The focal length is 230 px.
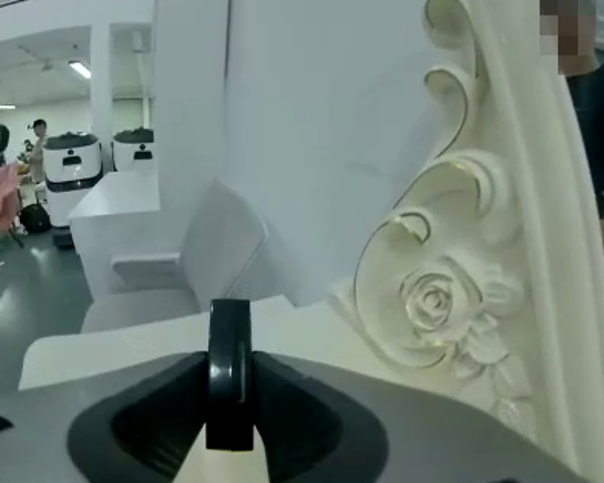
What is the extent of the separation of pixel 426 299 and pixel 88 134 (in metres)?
2.504

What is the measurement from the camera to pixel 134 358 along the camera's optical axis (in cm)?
23.4

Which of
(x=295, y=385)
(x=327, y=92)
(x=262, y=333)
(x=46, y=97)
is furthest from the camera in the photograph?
(x=46, y=97)

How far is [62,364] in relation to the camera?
0.178 meters

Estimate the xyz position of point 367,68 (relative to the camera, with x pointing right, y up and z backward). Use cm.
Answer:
(10.1, 23.0, -28.1)

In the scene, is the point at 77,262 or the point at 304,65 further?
the point at 77,262

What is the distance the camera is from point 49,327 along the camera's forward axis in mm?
831

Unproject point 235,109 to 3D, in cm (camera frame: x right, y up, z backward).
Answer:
(-18.9, 41.9, -65.0)

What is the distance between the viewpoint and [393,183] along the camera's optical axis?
0.953 ft

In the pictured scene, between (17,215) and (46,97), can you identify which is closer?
(17,215)

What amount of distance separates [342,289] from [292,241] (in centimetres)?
23.4

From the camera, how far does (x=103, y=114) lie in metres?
1.736

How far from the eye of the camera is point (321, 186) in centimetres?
39.8

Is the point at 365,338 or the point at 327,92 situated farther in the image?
the point at 327,92

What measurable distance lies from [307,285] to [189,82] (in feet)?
2.430

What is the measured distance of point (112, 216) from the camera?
0.655 meters

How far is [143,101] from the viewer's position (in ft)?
11.814

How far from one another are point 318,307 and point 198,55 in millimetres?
841

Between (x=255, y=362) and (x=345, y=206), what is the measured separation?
29.8cm

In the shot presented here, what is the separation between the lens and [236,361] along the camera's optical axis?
0.315ft

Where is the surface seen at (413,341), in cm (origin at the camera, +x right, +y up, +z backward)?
(10.1, -8.5, -19.8)

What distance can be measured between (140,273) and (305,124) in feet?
2.731

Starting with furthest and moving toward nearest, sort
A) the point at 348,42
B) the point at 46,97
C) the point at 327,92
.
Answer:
the point at 46,97 > the point at 327,92 > the point at 348,42
